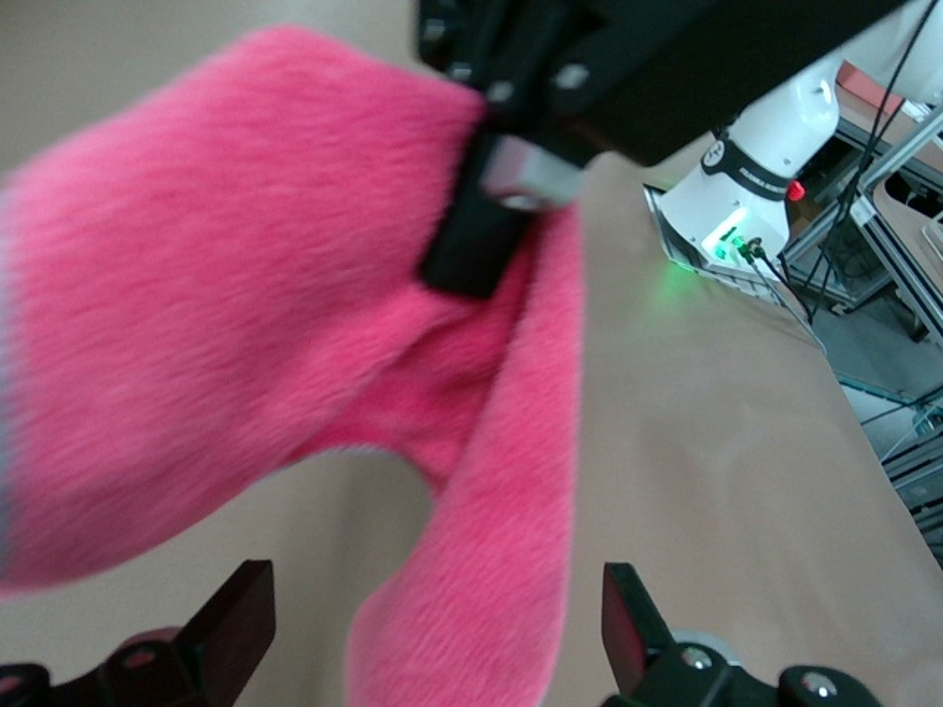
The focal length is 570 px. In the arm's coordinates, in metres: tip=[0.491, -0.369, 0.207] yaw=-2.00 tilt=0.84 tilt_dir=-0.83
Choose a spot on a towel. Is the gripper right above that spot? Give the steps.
Towel: at (486, 591)
Where the gripper would land: (440, 575)
Gap right in the image ≈ 0.009 m
Gap up in the image ≈ -0.007 m
Image right, in the arm's axes = (cos(yaw), sin(yaw)) = (cos(-2.00), sin(-2.00)) = (-0.416, -0.909)
Image up, in the arm's axes = (-sin(yaw), cos(yaw)) = (0.909, -0.416)
Move = gap right · image right + gap up · image up = 0.009 · (-0.416, -0.909) + (-0.007) · (0.909, -0.416) = (-0.010, -0.005) m
Target = tip + move = (0.491, -0.369) + (-0.010, -0.005) = (0.481, -0.374) m
Length of the move = √((-0.010)² + (-0.005)²) = 0.011 m
Lined up (within 0.02 m)? 0.011 < 0.02, so yes
